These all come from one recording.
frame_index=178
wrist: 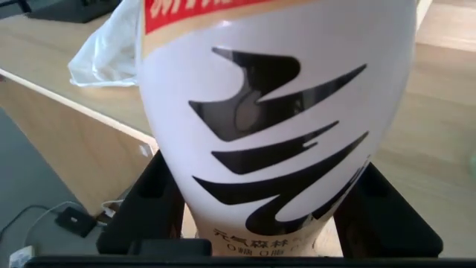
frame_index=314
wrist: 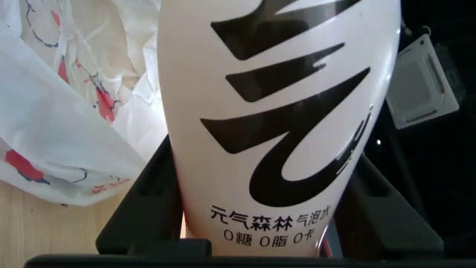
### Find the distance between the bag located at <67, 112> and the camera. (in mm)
about 138 millimeters

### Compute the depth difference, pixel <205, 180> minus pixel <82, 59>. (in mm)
about -183 millimeters

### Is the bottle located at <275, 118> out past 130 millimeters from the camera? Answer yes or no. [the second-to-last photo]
no

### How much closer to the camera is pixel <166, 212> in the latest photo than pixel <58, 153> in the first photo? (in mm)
942 millimeters

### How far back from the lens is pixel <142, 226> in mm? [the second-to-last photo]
about 71 millimeters

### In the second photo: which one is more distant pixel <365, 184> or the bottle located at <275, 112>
pixel <365, 184>

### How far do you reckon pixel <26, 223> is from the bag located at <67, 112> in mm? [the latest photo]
about 66 millimeters

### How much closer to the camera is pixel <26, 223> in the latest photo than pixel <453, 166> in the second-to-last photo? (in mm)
151 millimeters

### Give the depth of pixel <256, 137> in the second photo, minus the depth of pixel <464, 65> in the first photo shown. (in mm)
-391 millimeters

